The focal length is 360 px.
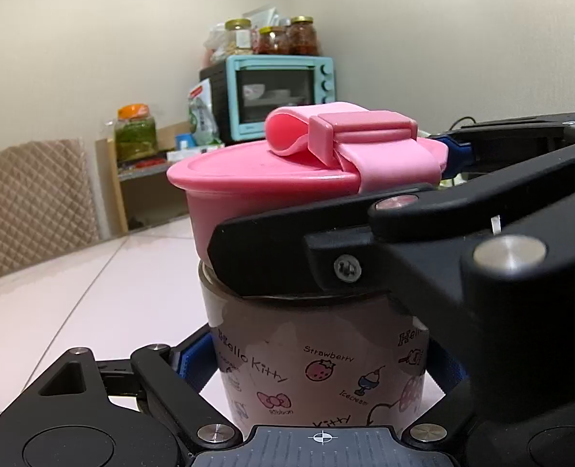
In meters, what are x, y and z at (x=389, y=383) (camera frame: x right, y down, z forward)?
(0.029, 0.044, 0.097)

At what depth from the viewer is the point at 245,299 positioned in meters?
0.092

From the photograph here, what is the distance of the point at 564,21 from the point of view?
621 mm

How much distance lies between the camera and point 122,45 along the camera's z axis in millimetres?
1087

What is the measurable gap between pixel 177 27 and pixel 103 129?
0.482 meters

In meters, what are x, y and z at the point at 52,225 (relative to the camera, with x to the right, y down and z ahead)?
(-0.747, -0.031, 0.970)

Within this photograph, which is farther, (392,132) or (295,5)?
(295,5)

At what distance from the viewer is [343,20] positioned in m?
1.204

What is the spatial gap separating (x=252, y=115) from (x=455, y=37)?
0.712 meters

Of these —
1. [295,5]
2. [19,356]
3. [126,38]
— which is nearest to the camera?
[19,356]

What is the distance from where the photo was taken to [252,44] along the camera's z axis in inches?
44.36

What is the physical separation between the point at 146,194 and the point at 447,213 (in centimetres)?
130.9

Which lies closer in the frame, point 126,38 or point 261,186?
point 261,186

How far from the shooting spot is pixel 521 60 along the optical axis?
760 mm

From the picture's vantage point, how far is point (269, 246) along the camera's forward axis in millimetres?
88

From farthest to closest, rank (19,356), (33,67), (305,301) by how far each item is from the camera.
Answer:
(33,67), (19,356), (305,301)

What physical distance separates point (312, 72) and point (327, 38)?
198 millimetres

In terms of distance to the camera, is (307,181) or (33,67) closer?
(307,181)

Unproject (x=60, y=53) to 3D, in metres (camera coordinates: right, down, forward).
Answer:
(-0.807, -0.625, 0.962)

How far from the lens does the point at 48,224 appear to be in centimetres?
96.3

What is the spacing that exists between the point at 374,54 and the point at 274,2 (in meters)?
0.591

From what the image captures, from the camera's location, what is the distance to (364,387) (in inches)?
3.67

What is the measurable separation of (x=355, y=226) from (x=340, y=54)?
1.382m
